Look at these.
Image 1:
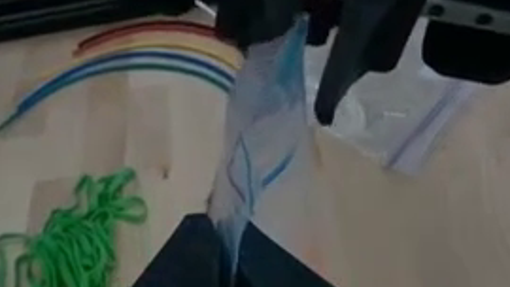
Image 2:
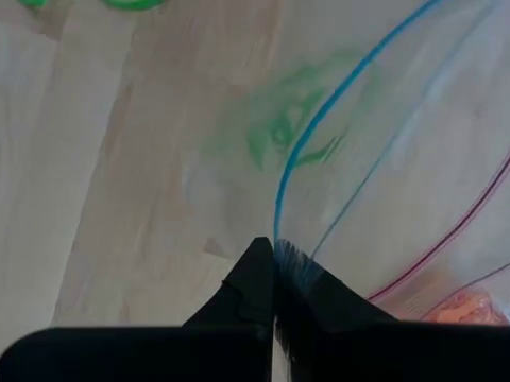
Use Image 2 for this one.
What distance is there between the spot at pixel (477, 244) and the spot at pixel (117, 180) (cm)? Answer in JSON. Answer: {"estimate_cm": 27.9}
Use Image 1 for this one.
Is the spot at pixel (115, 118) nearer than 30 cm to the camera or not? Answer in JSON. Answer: {"estimate": false}
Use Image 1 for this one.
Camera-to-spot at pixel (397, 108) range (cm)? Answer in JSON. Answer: {"estimate_cm": 56.1}
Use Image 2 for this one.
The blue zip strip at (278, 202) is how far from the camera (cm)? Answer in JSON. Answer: {"estimate_cm": 25.0}
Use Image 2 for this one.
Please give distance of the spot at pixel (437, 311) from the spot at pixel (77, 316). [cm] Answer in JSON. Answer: {"estimate_cm": 27.3}
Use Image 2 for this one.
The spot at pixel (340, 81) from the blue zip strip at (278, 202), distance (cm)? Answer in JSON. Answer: {"estimate_cm": 9.7}
